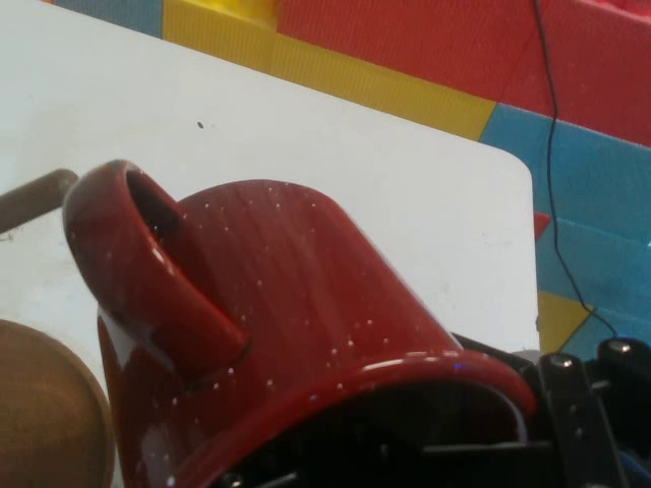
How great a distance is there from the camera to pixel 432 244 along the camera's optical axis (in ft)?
1.41

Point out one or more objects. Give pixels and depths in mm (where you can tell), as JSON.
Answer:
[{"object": "linkage", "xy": [586, 417], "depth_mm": 110}, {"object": "handle", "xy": [142, 276]}, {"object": "red mug", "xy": [276, 336]}]

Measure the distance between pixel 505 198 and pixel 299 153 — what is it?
0.538ft

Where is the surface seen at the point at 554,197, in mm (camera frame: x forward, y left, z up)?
(853, -314, 63)

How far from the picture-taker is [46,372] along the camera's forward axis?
0.930 ft

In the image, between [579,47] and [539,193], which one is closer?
[579,47]

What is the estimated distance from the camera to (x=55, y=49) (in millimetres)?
481

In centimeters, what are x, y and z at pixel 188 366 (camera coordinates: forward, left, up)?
(11.1, 2.5, -2.2)

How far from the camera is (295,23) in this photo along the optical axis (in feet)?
2.44

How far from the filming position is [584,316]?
1006 millimetres

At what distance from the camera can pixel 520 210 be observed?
474mm

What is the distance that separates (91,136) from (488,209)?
29.1 centimetres

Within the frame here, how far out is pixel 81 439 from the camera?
26.9cm

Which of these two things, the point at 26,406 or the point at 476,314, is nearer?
the point at 26,406

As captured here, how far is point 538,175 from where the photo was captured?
2.734ft

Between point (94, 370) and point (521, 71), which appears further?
point (521, 71)

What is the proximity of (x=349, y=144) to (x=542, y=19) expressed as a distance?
35.0 centimetres

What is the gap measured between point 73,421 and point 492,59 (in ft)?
2.06
